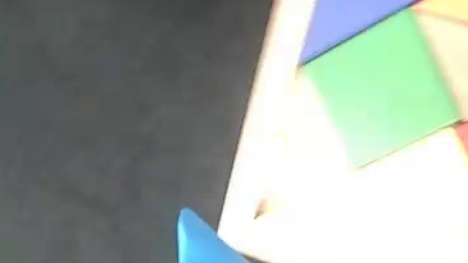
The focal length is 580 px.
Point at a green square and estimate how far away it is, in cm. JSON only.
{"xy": [385, 85], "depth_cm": 17.3}
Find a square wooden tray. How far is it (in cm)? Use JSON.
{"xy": [269, 118], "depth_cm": 18.8}
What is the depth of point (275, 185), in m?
0.193
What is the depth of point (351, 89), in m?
0.176
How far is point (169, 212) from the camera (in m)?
0.211
